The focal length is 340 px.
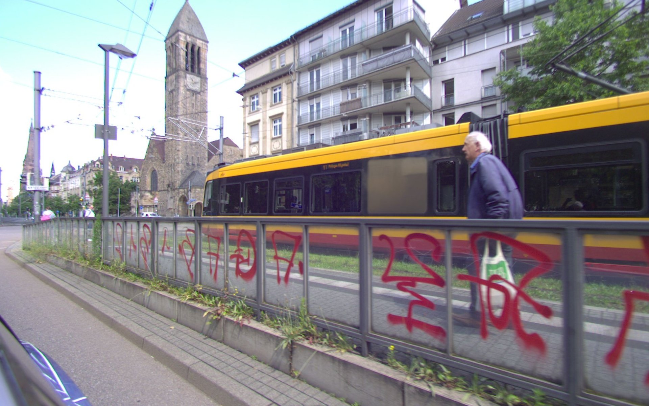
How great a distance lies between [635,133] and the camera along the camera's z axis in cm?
572

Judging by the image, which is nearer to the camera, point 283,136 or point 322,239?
point 322,239

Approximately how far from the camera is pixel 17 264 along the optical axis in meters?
9.57

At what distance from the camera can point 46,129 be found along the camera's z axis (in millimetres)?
16288

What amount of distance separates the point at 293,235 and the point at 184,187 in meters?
67.3

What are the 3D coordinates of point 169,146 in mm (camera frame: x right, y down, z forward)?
(-34267, -12246, 77180)

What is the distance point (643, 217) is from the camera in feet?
4.68

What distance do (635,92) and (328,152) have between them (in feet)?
22.5

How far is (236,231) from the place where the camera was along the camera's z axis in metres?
13.4

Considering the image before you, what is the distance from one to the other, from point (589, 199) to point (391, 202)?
14.8 feet

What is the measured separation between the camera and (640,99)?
18.6 feet

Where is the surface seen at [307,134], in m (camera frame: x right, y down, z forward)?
(-1.19, -6.36, 32.96)

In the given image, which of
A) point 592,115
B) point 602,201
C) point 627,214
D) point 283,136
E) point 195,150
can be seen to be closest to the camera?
point 627,214

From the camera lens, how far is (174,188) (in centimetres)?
7570

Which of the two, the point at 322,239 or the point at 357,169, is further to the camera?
the point at 322,239

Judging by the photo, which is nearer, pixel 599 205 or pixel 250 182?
pixel 599 205

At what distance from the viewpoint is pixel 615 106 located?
5.91m

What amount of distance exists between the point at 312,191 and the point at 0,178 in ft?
179

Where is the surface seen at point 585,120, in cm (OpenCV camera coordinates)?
(486, -143, 615)

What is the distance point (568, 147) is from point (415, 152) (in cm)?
308

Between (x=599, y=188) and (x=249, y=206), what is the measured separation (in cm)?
1051

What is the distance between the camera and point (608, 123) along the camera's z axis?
5.97m

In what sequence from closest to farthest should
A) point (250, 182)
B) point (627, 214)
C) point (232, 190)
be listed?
point (627, 214)
point (250, 182)
point (232, 190)
